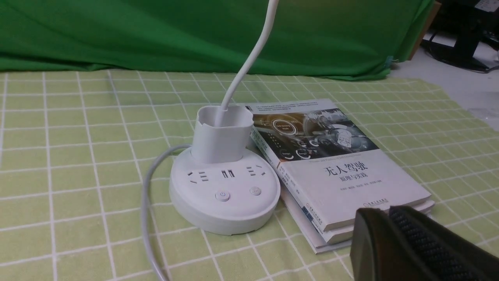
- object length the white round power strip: 0.127 m
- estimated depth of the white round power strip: 0.394 m
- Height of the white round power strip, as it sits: 0.034 m
